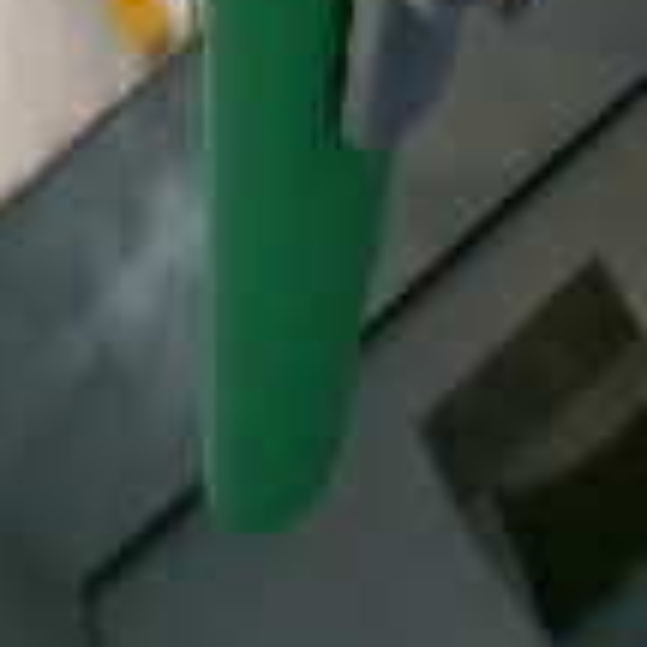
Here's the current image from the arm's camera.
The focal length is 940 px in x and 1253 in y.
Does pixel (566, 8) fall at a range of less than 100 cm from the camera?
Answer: Yes
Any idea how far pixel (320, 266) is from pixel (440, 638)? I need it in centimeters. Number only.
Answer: 32.4
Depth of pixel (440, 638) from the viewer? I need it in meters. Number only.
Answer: 0.463
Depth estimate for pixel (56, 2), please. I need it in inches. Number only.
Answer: 28.0
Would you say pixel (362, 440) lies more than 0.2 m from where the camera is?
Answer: Yes
